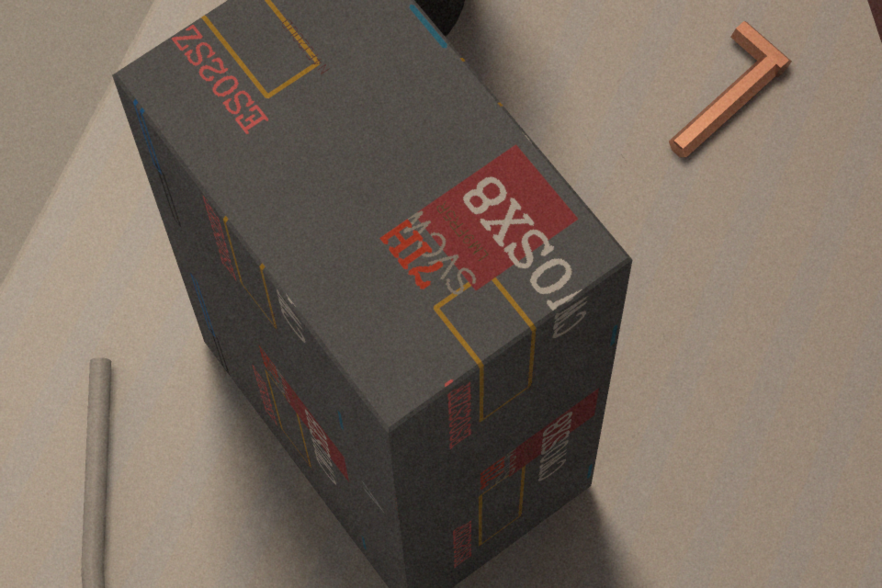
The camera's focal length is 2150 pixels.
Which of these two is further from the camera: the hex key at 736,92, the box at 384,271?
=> the hex key
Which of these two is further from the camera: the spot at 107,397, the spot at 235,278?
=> the spot at 107,397
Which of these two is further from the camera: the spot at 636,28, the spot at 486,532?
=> the spot at 636,28
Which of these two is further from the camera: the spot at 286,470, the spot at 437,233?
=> the spot at 286,470
